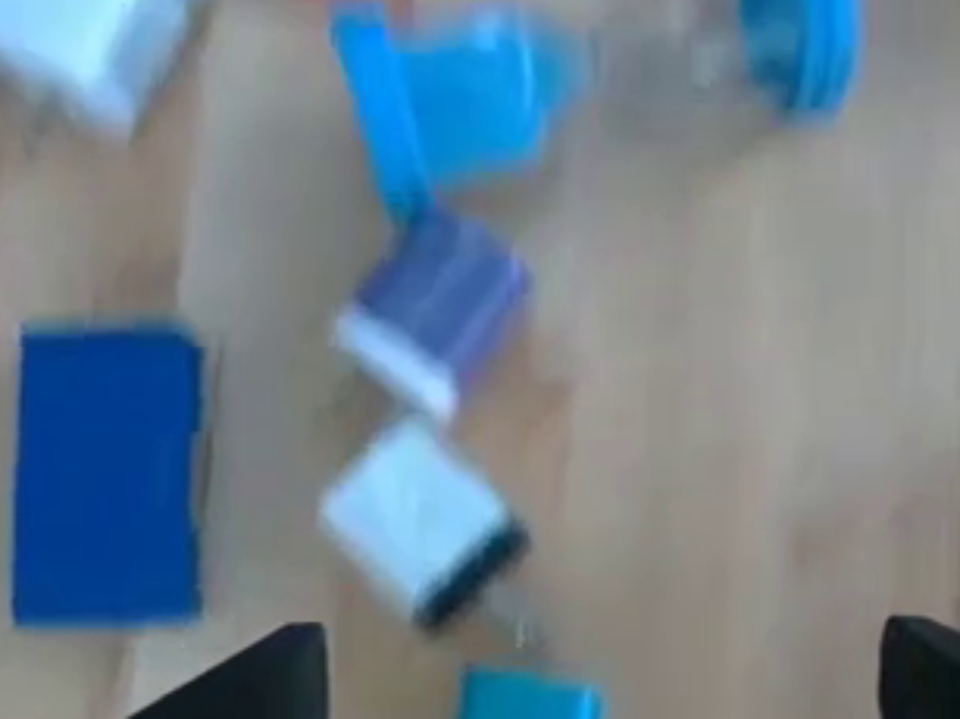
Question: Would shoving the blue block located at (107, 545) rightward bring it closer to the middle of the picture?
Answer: yes

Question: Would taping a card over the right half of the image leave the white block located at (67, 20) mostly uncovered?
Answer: yes

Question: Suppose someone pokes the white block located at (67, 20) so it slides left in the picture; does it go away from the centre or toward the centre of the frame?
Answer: away from the centre

